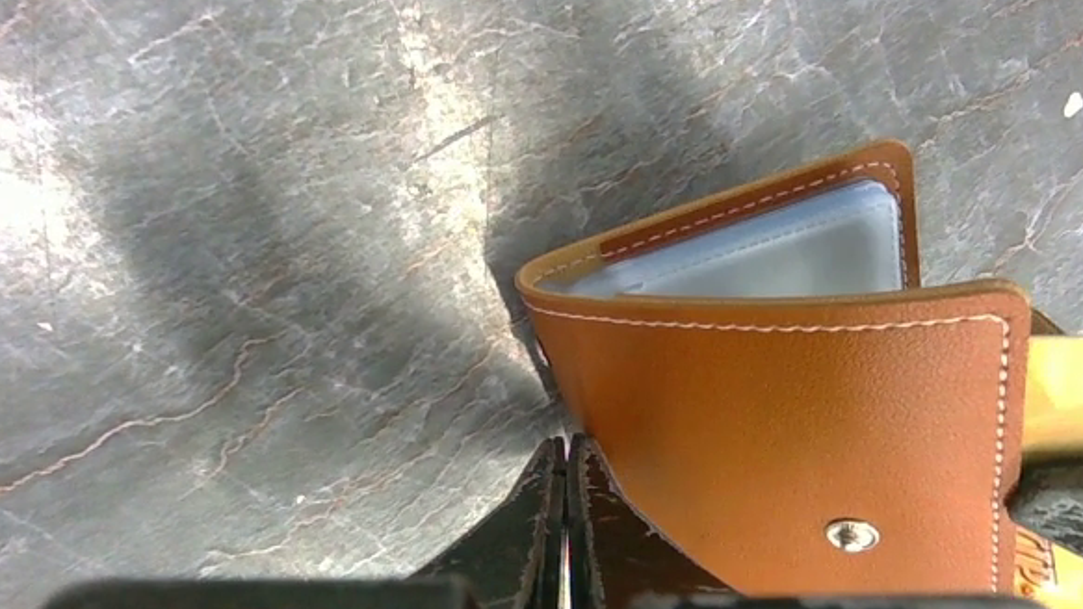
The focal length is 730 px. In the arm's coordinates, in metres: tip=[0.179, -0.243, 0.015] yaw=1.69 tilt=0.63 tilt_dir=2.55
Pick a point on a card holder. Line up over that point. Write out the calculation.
Card holder: at (807, 413)
Where the gripper would land: (550, 443)
Error right in the picture: about 0.021 m
Error up in the picture: about 0.026 m
Picture right, in the arm's axes = (cos(yaw), sin(yaw)) = (cos(1.69), sin(1.69)) = (-0.119, 0.993)
Picture up, in the arm's axes = (-sin(yaw), cos(yaw)) = (-0.993, -0.119)
Move = error right * picture right + error up * picture up = 0.021 * (-0.119, 0.993) + 0.026 * (-0.993, -0.119) = (-0.028, 0.018) m
New position = tip + move = (0.179, -0.243) + (-0.028, 0.018) = (0.151, -0.225) m
Distance to move = sqrt((-0.028)^2 + 0.018^2) = 0.033 m
Lined up already (within 0.02 m)? 0.033 >= 0.02, so no
